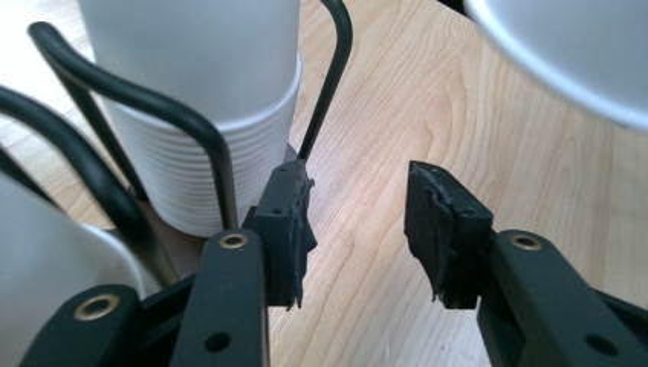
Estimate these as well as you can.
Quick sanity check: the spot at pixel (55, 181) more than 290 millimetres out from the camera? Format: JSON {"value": false}
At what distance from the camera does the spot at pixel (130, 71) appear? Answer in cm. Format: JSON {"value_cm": 9.3}
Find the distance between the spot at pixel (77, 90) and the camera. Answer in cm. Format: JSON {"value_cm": 12.5}
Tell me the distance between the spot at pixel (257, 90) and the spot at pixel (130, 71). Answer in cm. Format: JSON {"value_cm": 3.6}
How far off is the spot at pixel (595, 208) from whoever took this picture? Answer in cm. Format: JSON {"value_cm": 28.5}
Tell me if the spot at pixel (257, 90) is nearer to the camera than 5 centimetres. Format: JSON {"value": false}
